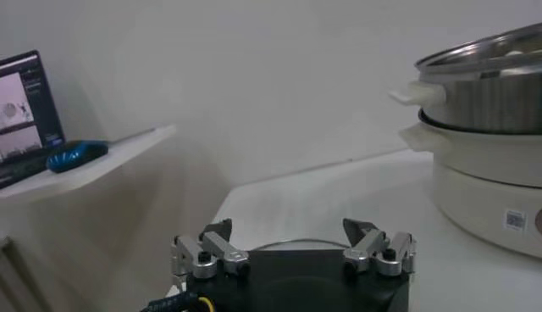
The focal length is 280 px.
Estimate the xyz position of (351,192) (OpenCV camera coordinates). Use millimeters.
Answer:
(156, 66, 554)

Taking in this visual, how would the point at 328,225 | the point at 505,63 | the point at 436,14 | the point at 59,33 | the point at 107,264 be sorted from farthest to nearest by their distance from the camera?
the point at 107,264 > the point at 59,33 > the point at 436,14 > the point at 328,225 > the point at 505,63

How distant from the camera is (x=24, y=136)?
2.196ft

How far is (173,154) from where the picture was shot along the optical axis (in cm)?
76.0

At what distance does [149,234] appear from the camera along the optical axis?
85.8 centimetres

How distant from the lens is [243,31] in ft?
2.10

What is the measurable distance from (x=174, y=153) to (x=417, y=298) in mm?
650

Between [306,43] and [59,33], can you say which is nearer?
[306,43]

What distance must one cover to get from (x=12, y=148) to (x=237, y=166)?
55.2 centimetres

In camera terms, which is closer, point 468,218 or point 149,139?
point 468,218

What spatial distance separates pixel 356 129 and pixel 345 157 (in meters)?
0.07

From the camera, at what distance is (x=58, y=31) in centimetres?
68.8

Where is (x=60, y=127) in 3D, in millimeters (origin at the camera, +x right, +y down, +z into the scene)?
(-517, -75, 668)

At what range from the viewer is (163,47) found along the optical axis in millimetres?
670

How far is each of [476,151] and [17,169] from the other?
29.91 inches

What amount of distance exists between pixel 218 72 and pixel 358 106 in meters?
0.35

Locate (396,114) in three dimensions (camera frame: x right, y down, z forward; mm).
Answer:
(291, -103, 656)

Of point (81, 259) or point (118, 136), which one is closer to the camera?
point (118, 136)

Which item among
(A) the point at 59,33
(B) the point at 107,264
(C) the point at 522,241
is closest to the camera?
(C) the point at 522,241

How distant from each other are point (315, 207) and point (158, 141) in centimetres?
33.5

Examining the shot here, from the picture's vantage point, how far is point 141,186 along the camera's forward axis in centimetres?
80.3

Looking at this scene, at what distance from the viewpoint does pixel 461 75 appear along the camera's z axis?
278 millimetres

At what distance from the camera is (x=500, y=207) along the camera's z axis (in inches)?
11.59
